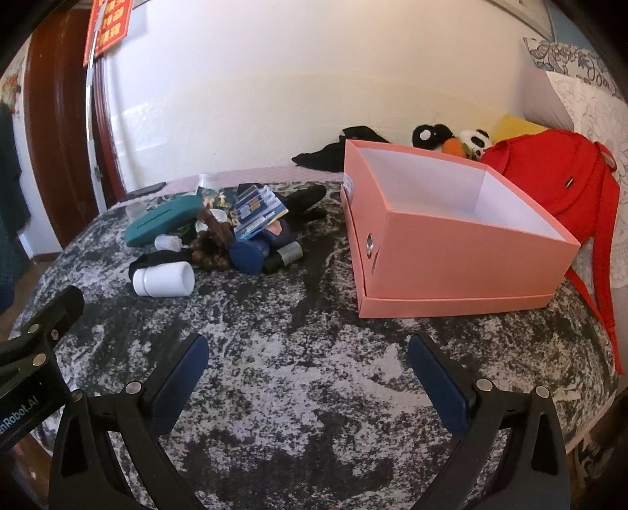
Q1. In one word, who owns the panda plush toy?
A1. Unknown

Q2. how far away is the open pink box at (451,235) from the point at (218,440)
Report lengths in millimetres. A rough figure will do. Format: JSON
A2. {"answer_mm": 259}

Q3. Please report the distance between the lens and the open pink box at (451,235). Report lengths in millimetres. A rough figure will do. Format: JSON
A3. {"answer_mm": 180}

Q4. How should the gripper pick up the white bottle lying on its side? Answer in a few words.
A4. Gently, around its body

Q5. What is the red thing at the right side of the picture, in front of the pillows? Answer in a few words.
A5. A red bag with straps

